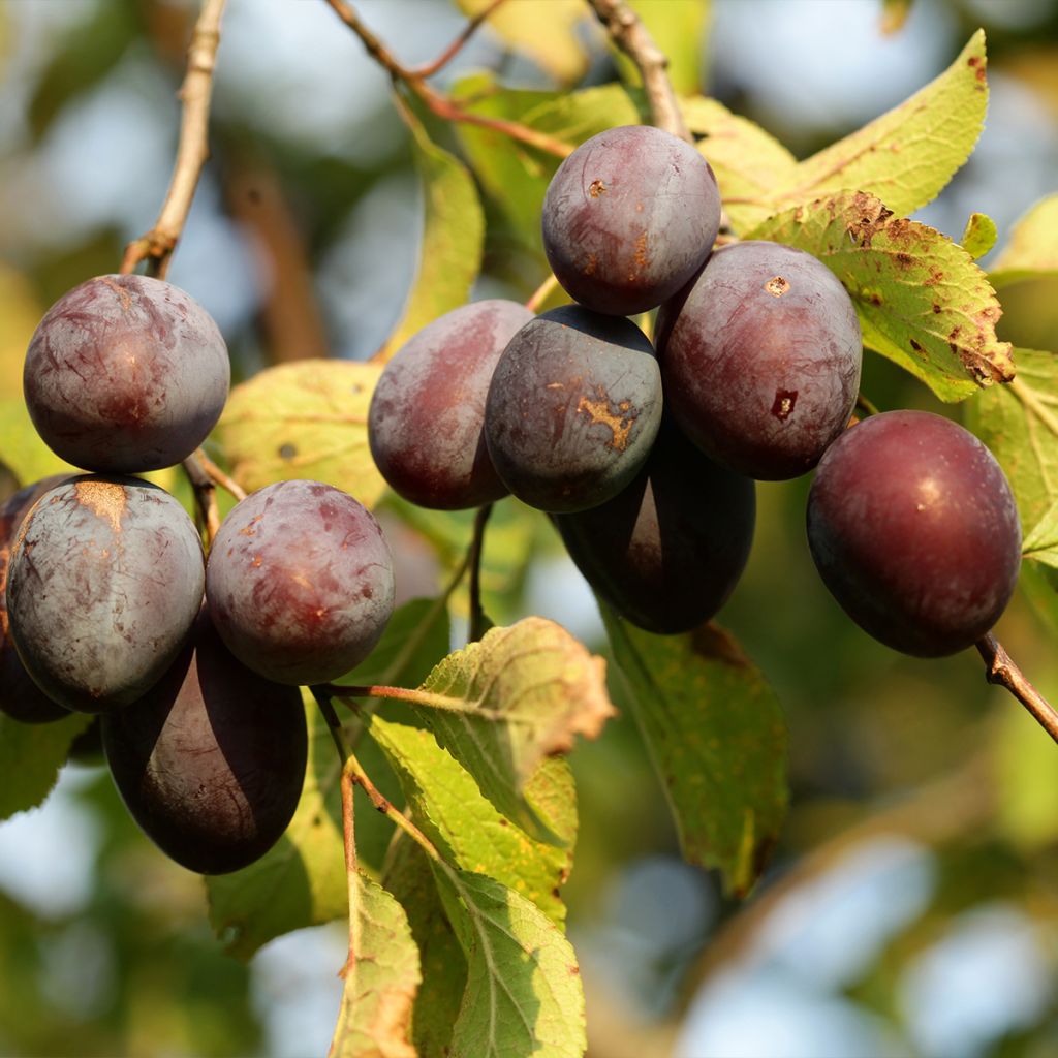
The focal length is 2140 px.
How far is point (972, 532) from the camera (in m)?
0.28
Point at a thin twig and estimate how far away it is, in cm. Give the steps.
Position in the image: (476, 573)
Endpoints: (473, 643), (480, 507)
Apparent size = sqrt((480 - 473)^2 + (643 - 507)^2) = 136 px
Physical size ≈ 2.3 cm
Depth = focal length * physical size / apparent size = 2140 * 2.3 / 136 = 36.2 cm
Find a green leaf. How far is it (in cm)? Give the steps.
Position in the image: (863, 155)
Endpoints: (720, 182), (983, 119)
Apparent size = sqrt((983 - 720)^2 + (182 - 119)^2) = 270 px
Physical size ≈ 4.3 cm
Depth = focal length * physical size / apparent size = 2140 * 4.3 / 270 = 34.1 cm
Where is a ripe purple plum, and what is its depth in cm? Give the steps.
Position in the image: (211, 758)
Endpoints: (205, 611), (215, 873)
Apparent size = sqrt((215 - 205)^2 + (873 - 611)^2) = 262 px
Physical size ≈ 3.6 cm
Depth = focal length * physical size / apparent size = 2140 * 3.6 / 262 = 29.4 cm
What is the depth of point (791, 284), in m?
0.29
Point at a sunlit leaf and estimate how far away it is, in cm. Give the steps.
Position in the image: (709, 742)
Endpoints: (603, 604), (759, 871)
Apparent size = sqrt((759 - 603)^2 + (871 - 604)^2) = 309 px
Physical size ≈ 5.4 cm
Depth = focal length * physical size / apparent size = 2140 * 5.4 / 309 = 37.4 cm
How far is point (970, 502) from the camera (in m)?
0.28
